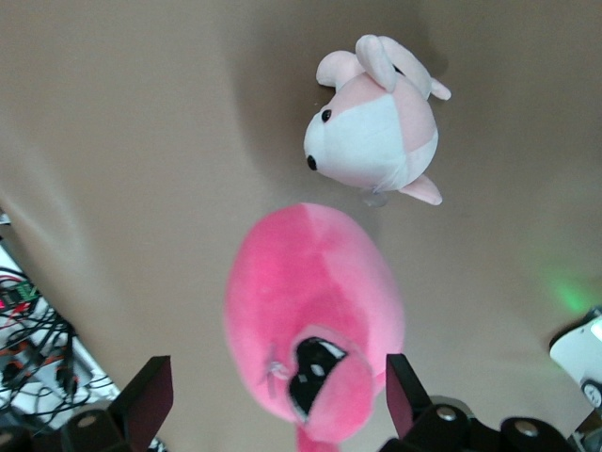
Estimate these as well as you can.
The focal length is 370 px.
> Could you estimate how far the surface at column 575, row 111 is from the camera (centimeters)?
It's about 44.5 centimeters away.
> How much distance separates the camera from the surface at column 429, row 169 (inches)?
About 19.0 inches.
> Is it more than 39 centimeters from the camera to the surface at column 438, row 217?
Yes
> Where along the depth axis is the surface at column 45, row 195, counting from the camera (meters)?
0.468 meters.
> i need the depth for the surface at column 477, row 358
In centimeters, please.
That's 76.9 centimeters.
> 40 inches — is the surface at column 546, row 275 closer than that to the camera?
Yes
